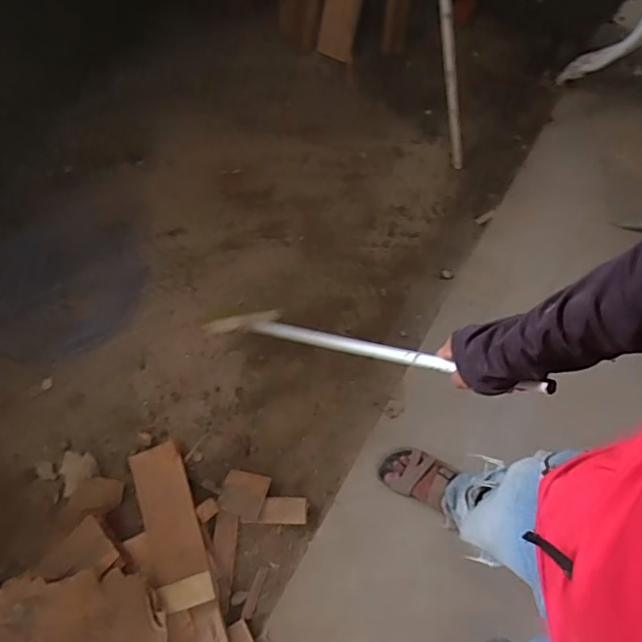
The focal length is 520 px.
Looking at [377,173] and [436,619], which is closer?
[436,619]

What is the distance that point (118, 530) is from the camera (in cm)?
121.5

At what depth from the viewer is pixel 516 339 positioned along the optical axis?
51.4 centimetres

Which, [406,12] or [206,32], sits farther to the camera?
[206,32]

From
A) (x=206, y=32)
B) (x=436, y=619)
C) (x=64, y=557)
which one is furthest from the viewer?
(x=206, y=32)

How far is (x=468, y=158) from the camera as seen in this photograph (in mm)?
1511

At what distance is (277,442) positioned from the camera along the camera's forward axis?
1.305 meters

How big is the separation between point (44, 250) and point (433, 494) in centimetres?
117.6

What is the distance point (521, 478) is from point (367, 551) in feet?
2.471

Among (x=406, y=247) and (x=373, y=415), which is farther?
(x=406, y=247)

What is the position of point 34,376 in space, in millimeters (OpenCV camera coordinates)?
(-727, 140, 1331)

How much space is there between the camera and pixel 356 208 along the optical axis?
4.904 feet

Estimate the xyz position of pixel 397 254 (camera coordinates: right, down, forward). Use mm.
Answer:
(210, -183, 1443)

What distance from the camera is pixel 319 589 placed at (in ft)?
3.971

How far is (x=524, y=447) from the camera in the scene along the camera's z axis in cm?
121.9

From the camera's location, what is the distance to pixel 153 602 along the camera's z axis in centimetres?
109.7

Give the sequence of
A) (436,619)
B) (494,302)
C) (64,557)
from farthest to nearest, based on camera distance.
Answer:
1. (494,302)
2. (436,619)
3. (64,557)

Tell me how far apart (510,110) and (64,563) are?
1630 millimetres

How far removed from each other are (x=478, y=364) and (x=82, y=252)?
1216mm

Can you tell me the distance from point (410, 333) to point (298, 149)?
0.611 m

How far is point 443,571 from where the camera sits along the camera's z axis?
122.3cm

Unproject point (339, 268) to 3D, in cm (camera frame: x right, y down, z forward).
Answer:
(5.2, -14.4, 142.8)

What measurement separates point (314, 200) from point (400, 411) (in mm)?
635
